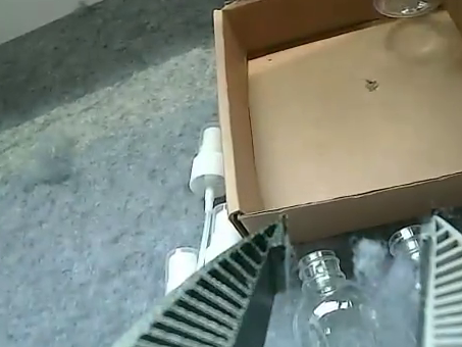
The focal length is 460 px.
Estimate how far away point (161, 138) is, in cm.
29.5
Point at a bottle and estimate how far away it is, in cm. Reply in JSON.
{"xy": [336, 320], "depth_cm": 21.0}
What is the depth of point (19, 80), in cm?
35.9
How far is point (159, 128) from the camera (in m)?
0.300
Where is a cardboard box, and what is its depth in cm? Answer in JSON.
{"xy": [363, 119], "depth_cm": 26.6}
